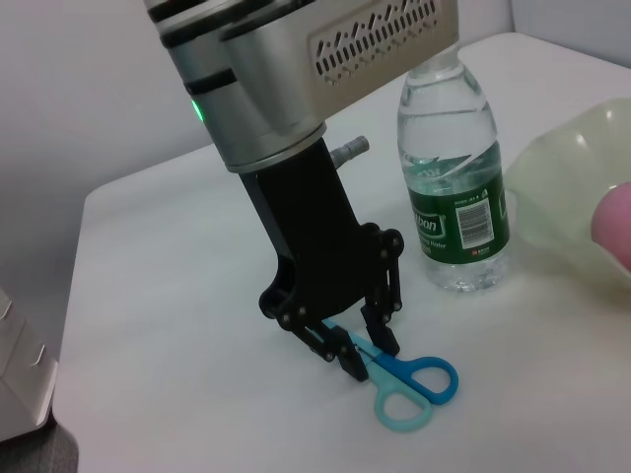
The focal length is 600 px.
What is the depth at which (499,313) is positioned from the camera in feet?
1.24

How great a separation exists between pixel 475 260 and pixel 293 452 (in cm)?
16.3

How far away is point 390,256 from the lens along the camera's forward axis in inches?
13.31

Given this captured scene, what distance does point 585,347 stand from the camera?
1.115ft

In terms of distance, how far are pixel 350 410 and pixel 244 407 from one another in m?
0.07

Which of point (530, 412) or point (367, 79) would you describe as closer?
point (367, 79)

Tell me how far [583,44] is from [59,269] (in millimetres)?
704

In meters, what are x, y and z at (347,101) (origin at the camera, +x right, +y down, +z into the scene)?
(0.011, -0.060, 0.261)

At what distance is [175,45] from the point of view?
0.24m

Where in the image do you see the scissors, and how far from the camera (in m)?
[399,382], 0.349 m

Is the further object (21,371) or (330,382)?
(21,371)

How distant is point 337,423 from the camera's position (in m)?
0.34

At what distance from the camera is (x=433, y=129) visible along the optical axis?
34.7 centimetres

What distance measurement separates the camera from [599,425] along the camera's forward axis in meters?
0.30

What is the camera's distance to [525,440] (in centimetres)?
30.2

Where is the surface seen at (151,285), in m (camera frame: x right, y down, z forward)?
(-0.149, 0.041, 0.522)

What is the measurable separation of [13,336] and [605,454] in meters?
1.65

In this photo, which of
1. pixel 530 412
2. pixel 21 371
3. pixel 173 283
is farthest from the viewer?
pixel 21 371
